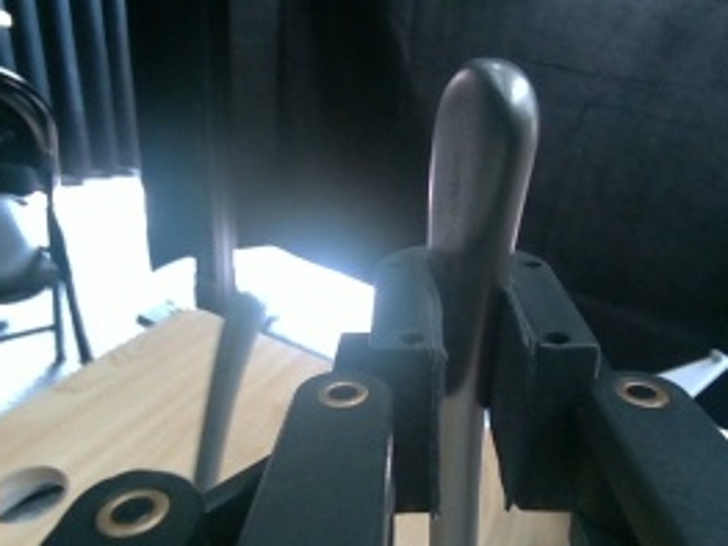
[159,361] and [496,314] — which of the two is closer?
[496,314]

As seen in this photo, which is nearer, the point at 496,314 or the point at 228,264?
the point at 496,314

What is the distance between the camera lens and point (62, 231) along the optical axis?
1072 mm

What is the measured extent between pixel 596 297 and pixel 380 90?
0.66 meters

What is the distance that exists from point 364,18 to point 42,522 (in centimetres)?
118.3

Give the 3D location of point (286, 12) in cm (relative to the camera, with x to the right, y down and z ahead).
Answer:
(-18.0, -61.2, 143.1)

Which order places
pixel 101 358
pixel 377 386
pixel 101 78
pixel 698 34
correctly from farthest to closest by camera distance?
1. pixel 101 78
2. pixel 698 34
3. pixel 101 358
4. pixel 377 386

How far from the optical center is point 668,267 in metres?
1.12

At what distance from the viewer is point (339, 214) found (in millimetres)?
1556

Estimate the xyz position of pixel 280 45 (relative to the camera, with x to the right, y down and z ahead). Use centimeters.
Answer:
(-19.9, -55.1, 147.9)

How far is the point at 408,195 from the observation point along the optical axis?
4.636 feet

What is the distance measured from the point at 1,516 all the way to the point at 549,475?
449 mm

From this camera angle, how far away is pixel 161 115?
1405 millimetres

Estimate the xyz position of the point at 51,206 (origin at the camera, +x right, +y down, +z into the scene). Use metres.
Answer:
(-0.519, -0.111, 1.034)

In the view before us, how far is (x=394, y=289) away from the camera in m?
0.09

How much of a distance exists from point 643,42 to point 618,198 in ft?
0.92

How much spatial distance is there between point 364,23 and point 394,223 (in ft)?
1.49

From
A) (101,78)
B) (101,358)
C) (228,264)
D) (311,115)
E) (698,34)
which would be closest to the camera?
(101,358)

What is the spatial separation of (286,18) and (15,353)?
102.9 cm

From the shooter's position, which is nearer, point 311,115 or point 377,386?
point 377,386

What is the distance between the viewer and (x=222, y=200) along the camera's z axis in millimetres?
1522

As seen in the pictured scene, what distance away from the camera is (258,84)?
4.884 feet

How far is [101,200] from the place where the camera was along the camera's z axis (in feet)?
7.71
